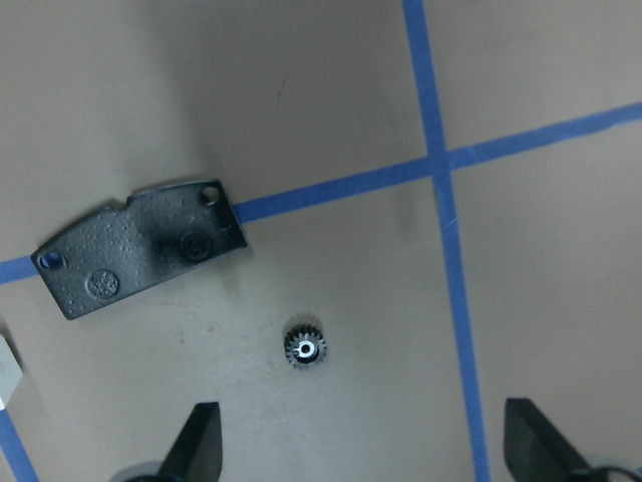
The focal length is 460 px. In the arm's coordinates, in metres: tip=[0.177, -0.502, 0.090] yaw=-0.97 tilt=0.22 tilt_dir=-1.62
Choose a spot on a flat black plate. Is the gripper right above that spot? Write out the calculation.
Flat black plate: at (141, 246)
Spot straight below the gripper: (316, 308)
Error right in the picture: about -0.082 m
Error up in the picture: about 0.043 m
Picture right, in the arm's axes = (cos(yaw), sin(yaw)) = (cos(-0.97), sin(-0.97)) = (0.565, -0.825)
Picture up, in the arm's axes = (-sin(yaw), cos(yaw)) = (0.825, 0.565)
Move = error right * picture right + error up * picture up = -0.082 * (0.565, -0.825) + 0.043 * (0.825, 0.565) = (-0.011, 0.092) m
New position = tip + move = (0.177, -0.502) + (-0.011, 0.092) = (0.166, -0.410) m
Length of the move = sqrt((-0.011)^2 + 0.092^2) = 0.093 m
Lined up (within 0.02 m)? 0.093 >= 0.02, so no
